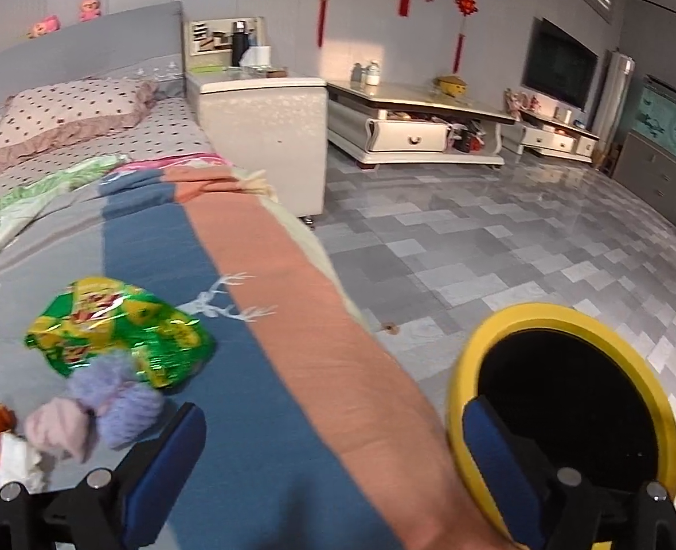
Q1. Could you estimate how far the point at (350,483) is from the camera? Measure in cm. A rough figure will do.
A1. 20

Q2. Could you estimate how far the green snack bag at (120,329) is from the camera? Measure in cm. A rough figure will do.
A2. 24

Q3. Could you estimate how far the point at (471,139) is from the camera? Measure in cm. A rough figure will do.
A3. 234

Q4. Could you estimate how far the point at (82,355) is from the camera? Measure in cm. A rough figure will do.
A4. 23

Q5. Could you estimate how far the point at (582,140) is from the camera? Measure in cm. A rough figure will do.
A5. 342

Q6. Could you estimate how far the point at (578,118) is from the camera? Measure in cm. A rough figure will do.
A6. 354

